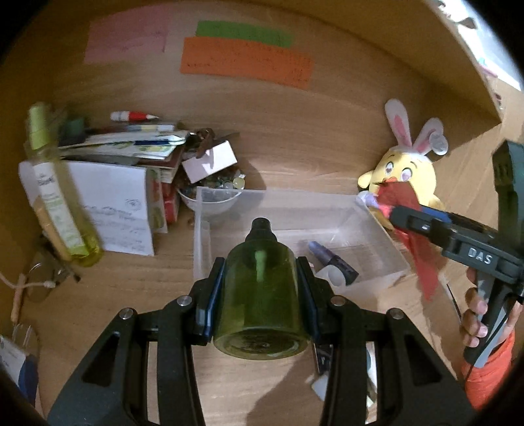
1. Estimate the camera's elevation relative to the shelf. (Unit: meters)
0.226 metres
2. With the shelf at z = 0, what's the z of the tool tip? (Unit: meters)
0.117 metres
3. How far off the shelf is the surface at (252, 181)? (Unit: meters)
0.023 metres
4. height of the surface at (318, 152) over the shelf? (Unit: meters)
0.096 metres
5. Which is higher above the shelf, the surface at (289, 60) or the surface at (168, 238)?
the surface at (289, 60)
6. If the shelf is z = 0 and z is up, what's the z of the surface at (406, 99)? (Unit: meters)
0.279 metres
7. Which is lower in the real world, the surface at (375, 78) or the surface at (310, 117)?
the surface at (310, 117)
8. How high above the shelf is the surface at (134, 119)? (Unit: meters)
0.146 metres
